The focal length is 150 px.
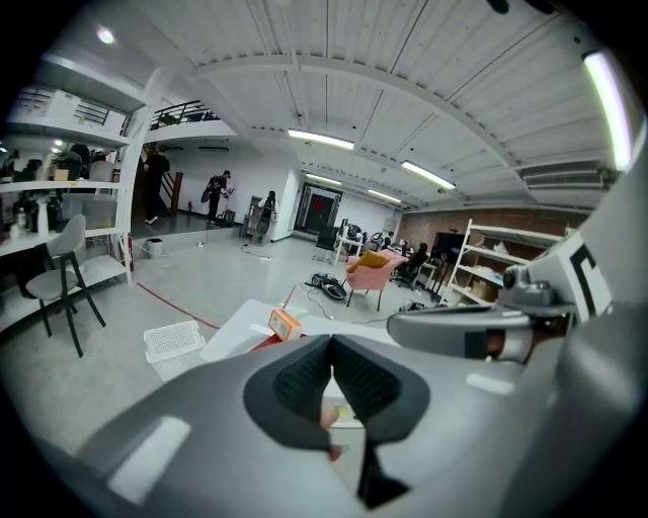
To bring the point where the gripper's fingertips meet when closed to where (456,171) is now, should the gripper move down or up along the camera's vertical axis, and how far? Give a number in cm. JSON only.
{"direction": "up", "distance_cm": 186.0}

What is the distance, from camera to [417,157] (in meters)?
2.539

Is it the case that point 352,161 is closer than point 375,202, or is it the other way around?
point 352,161

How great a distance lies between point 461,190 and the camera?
3009 millimetres

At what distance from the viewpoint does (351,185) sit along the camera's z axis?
197.91 inches

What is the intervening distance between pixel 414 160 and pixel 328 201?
11.169 feet

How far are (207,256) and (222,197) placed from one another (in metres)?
2.987

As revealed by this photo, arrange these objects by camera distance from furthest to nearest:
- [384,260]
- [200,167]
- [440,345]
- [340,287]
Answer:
[200,167], [340,287], [384,260], [440,345]

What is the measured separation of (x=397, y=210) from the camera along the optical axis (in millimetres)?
5410

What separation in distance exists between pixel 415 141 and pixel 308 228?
4.429 m

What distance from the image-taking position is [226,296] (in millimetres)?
1456

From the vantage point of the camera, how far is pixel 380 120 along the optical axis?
6.203ft

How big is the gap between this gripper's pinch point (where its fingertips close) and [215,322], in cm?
146.9

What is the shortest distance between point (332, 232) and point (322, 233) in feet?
0.974

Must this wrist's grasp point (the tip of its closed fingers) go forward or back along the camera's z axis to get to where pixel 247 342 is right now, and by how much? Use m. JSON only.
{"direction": "forward", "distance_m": 0.465}

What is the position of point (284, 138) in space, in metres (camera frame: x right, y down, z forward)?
(-1.043, -2.739, 2.865)

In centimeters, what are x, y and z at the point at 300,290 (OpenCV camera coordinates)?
(-41.9, 45.7, 210.4)

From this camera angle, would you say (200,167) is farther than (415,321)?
Yes

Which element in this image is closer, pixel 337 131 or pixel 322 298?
pixel 322 298

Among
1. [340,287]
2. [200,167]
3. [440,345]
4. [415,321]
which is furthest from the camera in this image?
[200,167]

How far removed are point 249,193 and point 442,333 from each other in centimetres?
528.3

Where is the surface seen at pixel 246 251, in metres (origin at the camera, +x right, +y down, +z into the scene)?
(-1.815, -0.155, 3.084)

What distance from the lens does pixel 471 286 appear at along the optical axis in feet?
8.395

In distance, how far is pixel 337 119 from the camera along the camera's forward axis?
7.007ft

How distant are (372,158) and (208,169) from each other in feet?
16.774

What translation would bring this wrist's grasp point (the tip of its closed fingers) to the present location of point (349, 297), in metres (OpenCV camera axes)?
(0.262, 0.487, 1.933)

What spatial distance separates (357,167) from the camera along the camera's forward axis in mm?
4102
